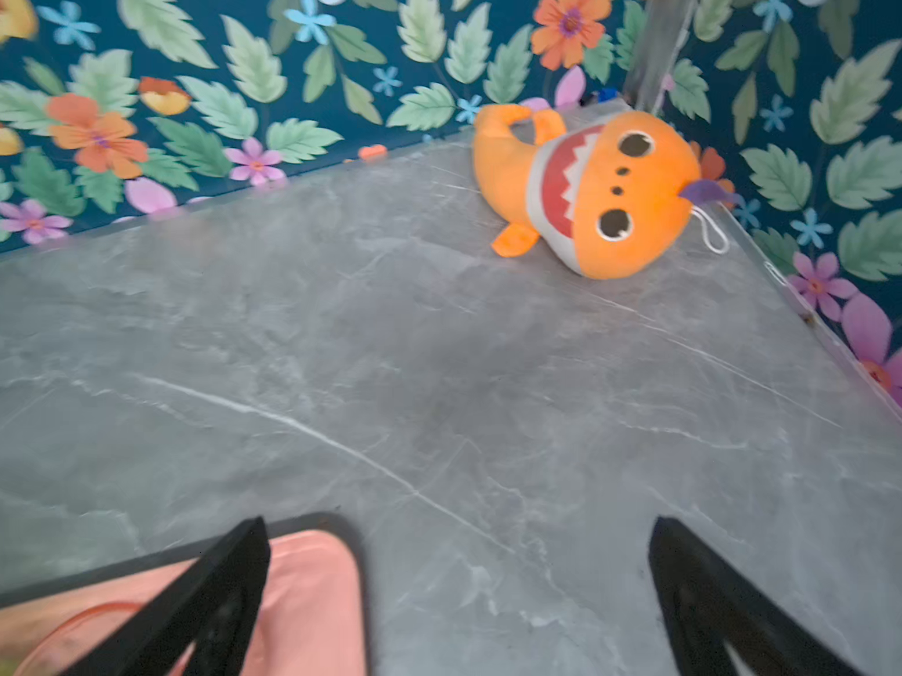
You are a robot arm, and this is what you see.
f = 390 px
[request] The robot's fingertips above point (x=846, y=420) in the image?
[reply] no
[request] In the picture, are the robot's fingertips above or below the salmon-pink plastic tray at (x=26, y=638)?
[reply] above
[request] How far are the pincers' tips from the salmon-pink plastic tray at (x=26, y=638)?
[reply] 0.344 metres
